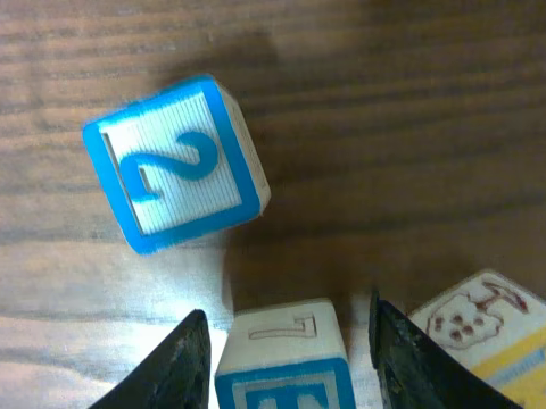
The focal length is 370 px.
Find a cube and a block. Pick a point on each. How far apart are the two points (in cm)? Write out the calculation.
Cube: pixel (511, 339), depth ≈ 7.8 cm
Block: pixel (170, 148), depth ≈ 7.5 cm
Gap across the image ≈ 8.2 cm
Depth gap = 7.8 − 7.5 = 0.3 cm
Total distance = √(gap across the image² + depth gap²) = √(8.2² + 0.3²) = 8.2 cm
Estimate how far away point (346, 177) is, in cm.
10.4
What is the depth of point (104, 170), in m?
0.075
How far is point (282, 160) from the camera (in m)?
0.104
